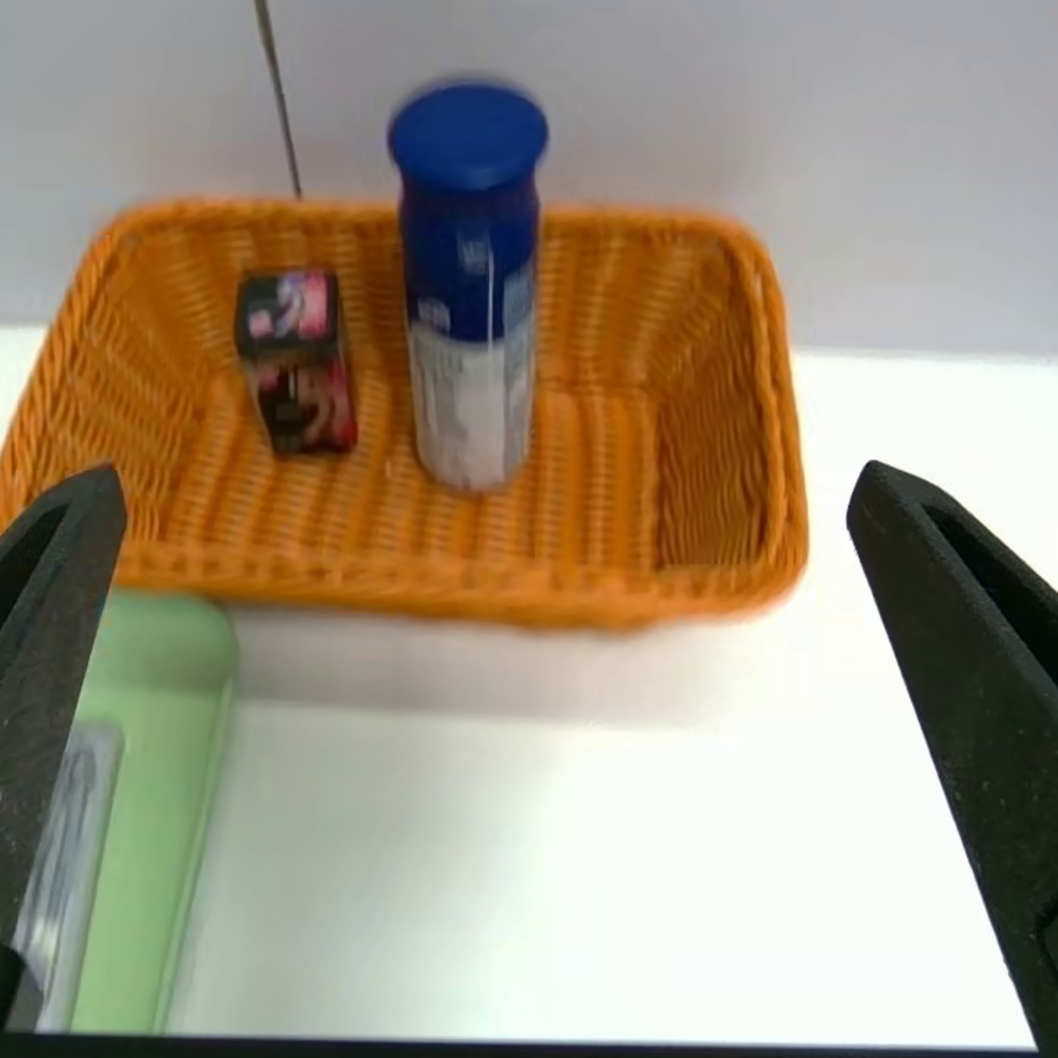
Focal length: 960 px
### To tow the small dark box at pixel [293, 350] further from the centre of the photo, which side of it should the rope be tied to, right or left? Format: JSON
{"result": "left"}

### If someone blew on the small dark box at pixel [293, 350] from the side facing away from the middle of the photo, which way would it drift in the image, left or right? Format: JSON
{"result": "right"}

